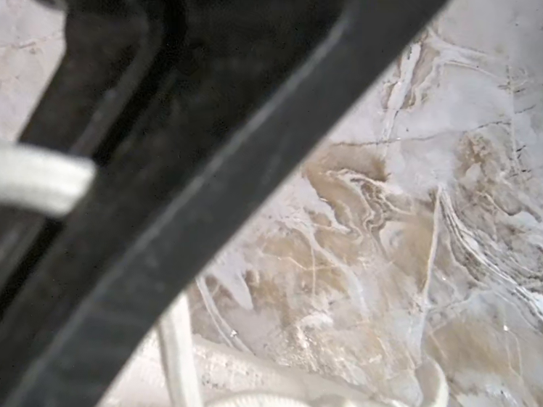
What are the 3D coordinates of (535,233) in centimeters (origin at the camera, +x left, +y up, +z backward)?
(-12.6, -1.5, -28.1)

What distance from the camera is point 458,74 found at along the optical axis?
0.307 metres

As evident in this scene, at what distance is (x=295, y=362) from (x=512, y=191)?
6.24 inches

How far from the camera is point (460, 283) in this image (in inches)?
9.68

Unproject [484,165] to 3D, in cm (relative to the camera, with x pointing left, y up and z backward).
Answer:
(-10.4, 1.7, -28.6)

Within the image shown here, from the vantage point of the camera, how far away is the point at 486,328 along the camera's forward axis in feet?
0.795

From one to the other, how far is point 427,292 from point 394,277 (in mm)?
17

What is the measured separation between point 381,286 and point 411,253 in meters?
0.025

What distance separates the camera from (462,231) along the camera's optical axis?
0.260 metres

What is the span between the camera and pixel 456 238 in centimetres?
25.6

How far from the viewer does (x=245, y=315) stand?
0.622ft

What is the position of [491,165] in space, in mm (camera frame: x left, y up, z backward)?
(-108, 18, -288)

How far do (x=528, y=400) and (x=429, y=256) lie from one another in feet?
0.224

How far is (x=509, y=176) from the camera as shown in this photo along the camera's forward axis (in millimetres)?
290

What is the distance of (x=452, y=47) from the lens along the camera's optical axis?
1.033 ft

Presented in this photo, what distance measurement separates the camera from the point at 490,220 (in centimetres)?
27.1
